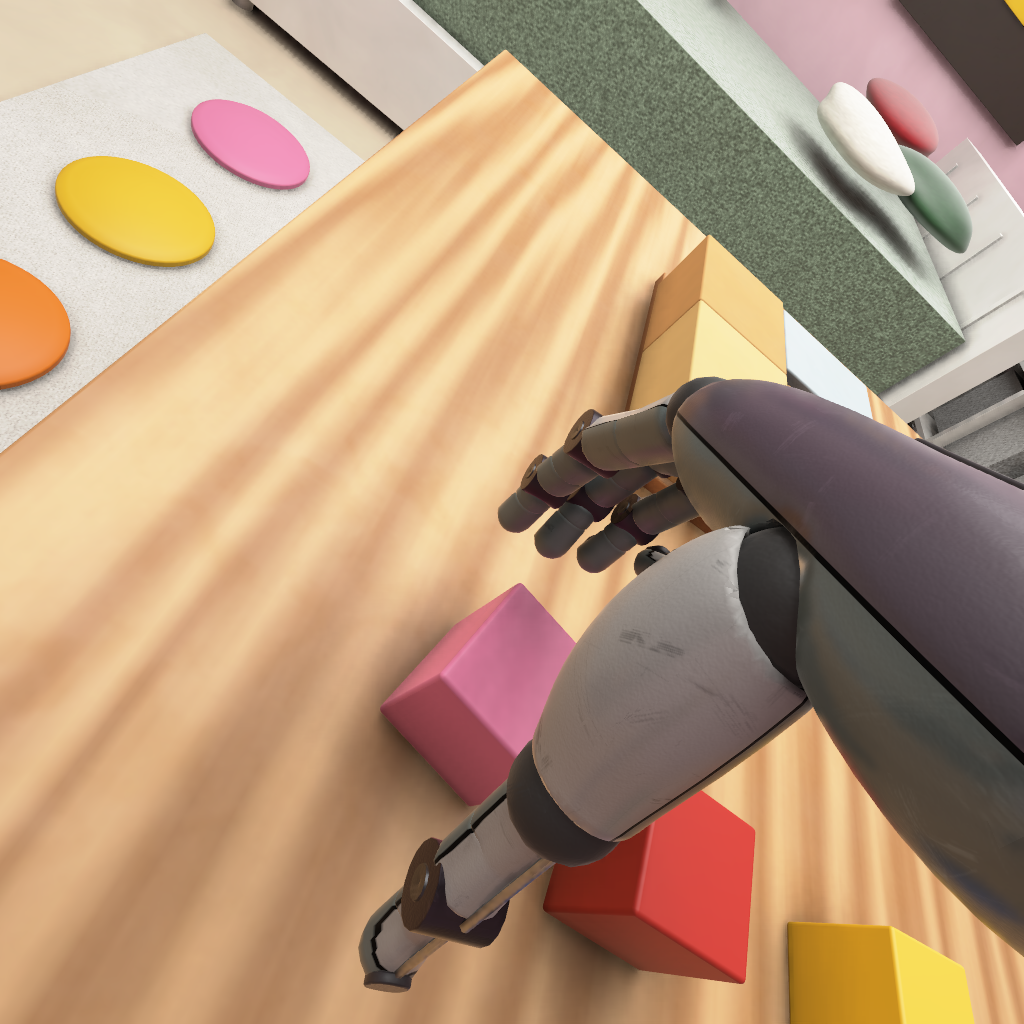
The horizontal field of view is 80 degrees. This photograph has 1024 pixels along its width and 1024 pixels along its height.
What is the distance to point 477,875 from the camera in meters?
0.114

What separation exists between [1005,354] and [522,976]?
7.428 feet

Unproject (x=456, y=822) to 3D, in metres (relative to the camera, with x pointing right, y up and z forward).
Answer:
(-0.022, -0.122, 0.238)

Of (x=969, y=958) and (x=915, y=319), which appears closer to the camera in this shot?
(x=969, y=958)

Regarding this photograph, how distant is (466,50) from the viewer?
168.8 centimetres

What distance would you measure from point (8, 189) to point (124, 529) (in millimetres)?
1280

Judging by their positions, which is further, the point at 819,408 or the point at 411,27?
the point at 411,27

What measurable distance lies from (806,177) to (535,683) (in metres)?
1.958

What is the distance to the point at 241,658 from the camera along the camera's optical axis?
0.222 metres

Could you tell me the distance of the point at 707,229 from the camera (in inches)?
73.15

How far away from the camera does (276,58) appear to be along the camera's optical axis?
1.724m

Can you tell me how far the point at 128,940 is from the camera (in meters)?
0.172

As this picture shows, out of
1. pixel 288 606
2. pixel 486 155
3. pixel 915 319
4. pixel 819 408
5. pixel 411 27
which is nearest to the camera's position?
pixel 819 408

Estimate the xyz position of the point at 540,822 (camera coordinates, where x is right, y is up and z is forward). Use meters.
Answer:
(0.005, -0.051, 0.099)

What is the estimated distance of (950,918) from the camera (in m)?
0.382

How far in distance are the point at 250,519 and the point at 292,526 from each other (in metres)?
0.017

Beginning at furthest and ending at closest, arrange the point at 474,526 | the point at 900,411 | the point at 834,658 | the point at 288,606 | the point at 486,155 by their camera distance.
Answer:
1. the point at 900,411
2. the point at 486,155
3. the point at 474,526
4. the point at 288,606
5. the point at 834,658

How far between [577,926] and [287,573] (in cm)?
18.1

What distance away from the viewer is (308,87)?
1.746 meters

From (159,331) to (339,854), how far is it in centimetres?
22.5

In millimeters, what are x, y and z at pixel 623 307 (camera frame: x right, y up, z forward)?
(95, 173, 512)

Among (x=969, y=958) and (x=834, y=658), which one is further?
(x=969, y=958)

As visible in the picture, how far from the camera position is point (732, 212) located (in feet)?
5.924
